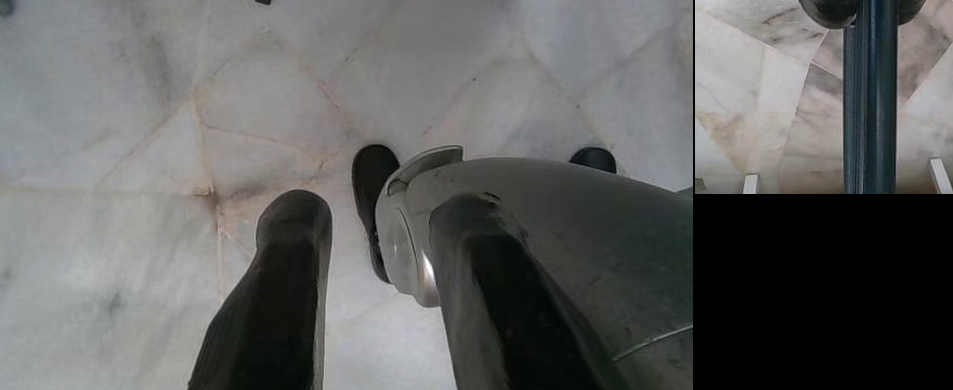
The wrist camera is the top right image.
point (938, 184) camera range (cm): 119.4
measured depth of point (810, 75) (cm): 101.3
depth order point (779, 97) vs point (760, 20) - farther: point (779, 97)
range point (950, 152) to point (760, 20) (cm): 77.0
viewer distance to point (782, 151) (cm): 120.7
depth of point (950, 152) (cm): 127.5
